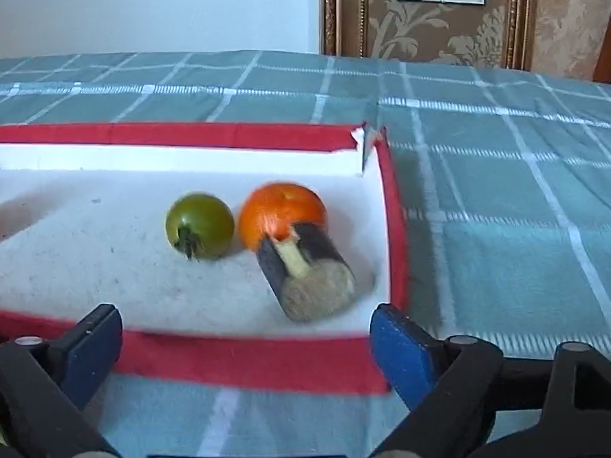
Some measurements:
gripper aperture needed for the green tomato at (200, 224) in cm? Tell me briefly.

Best guess: 3.5 centimeters.

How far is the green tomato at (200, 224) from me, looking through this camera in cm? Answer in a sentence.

It's about 25.3 centimeters away.

